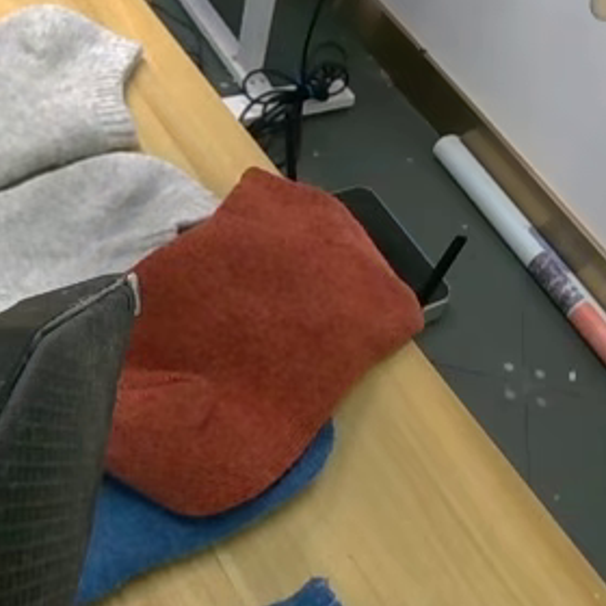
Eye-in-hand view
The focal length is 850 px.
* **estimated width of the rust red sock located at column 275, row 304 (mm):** 86
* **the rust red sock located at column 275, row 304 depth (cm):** 31.6
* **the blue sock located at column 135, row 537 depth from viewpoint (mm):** 249
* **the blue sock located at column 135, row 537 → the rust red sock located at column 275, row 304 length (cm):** 9.7
